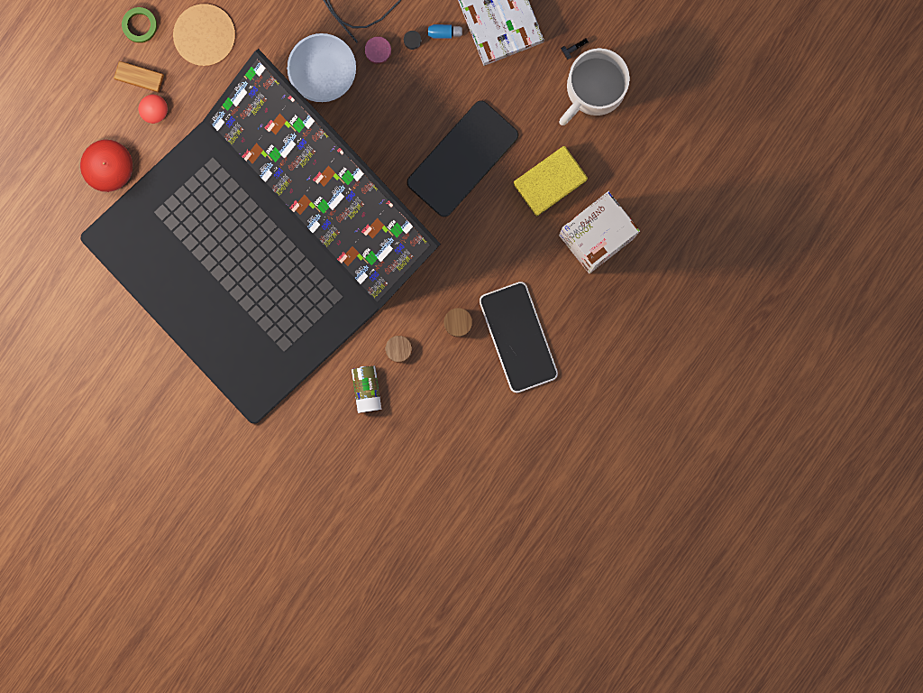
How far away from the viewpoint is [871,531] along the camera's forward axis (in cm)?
535.5

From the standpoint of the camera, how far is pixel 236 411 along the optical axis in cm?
536.0

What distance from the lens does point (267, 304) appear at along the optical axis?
535.1 cm

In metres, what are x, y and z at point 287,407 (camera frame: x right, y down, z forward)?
(-0.239, 0.084, 5.360)

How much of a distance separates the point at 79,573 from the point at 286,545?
0.287 m

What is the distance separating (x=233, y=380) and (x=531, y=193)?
484mm

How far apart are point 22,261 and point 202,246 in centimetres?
25.1

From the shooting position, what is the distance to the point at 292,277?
5352 millimetres

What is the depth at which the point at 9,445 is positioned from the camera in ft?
17.582

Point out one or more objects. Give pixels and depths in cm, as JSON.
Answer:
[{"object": "cylinder", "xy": [378, 50], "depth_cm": 535.1}, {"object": "mug", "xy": [596, 83], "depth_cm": 536.8}]

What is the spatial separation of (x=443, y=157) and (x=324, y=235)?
199 millimetres

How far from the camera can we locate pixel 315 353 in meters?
5.350

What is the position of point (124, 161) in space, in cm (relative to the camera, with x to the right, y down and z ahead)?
(-46.0, -25.2, 531.4)

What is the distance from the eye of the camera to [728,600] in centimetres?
535.3

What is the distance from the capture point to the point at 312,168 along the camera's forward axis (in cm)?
524.9
